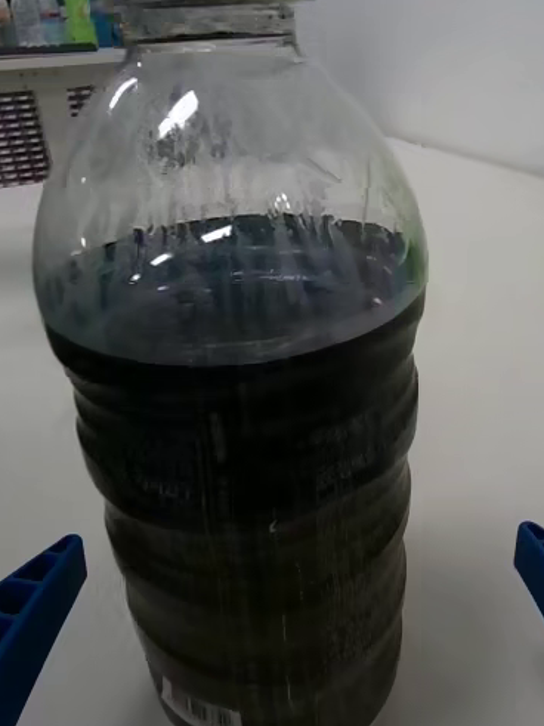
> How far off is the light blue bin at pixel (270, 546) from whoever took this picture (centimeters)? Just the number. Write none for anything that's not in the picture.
none
> From the viewpoint of this shot, is the spot at pixel (253, 110) under 10 centimeters away?
Yes.
> Find a bottle and give the pixel. Write none for anything that's not in the picture.
(238, 392)
> How far off is the spot at pixel (317, 635) from whoever took this picture (centimeters)? Just the number.
11.3
